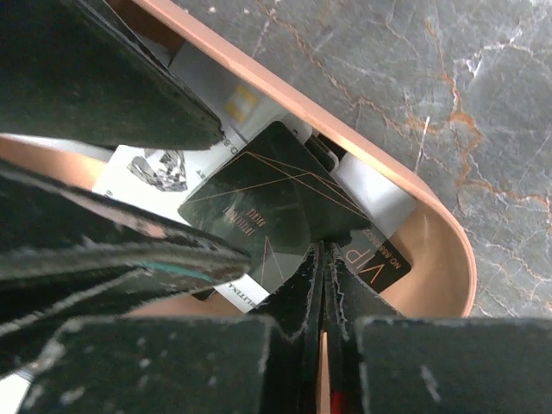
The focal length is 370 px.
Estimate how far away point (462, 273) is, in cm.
12.9
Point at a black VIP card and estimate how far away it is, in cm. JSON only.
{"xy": [272, 204], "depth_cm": 14.5}
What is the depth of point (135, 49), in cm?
9.5
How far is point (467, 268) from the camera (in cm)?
12.1
